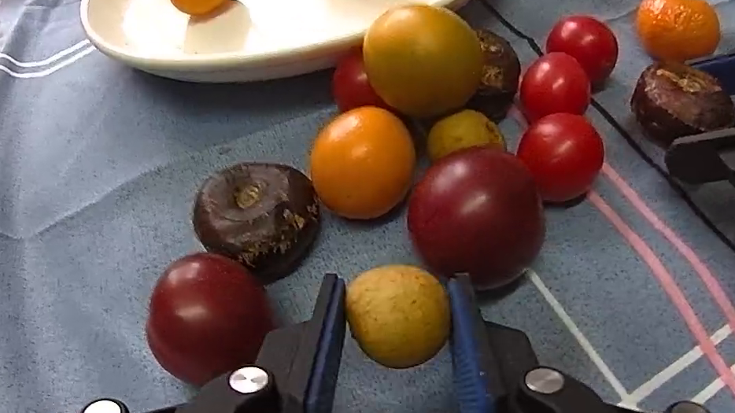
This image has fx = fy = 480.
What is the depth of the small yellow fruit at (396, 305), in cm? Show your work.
True size ≈ 2.5 cm
Edges: (390, 264), (407, 368)
Apparent size = √((407 - 390)² + (368 - 264)²) = 105 px
Distance = focal length · true size / apparent size = 480 · 2.5 / 105 = 11.4 cm
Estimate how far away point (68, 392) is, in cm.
12.5
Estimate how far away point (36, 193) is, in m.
0.181
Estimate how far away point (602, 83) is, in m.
0.201
